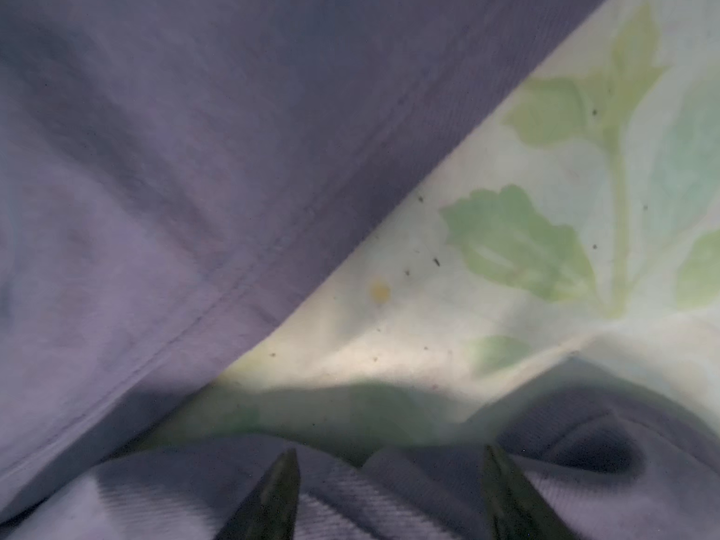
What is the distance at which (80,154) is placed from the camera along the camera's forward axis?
0.361 feet

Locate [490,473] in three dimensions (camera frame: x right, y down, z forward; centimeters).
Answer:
(3.6, 5.2, 8.2)

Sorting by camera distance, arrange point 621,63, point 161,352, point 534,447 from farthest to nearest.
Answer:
point 161,352, point 534,447, point 621,63

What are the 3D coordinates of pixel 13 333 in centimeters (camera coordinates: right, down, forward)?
(-13.5, 2.4, 13.3)

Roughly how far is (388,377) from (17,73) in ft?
0.490

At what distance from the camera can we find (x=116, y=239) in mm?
117

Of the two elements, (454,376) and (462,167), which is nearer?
(462,167)

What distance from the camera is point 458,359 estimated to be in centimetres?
11.2

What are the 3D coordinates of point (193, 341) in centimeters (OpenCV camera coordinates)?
(-6.4, 2.6, 12.7)

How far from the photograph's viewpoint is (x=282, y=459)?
3.40 inches

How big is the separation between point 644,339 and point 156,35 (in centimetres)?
17.5

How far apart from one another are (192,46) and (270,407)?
120 mm

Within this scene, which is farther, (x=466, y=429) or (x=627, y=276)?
(x=466, y=429)

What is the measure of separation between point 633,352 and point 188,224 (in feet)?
0.516

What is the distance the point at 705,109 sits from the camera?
0.077m

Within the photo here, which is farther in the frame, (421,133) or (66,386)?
(66,386)

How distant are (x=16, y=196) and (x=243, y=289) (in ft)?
0.263

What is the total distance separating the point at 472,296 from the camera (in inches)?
4.09

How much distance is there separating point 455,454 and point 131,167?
5.88 inches

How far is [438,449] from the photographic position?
12.3 cm

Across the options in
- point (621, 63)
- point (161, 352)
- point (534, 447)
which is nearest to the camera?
point (621, 63)

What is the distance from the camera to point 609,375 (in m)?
0.103

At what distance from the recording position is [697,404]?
101 millimetres
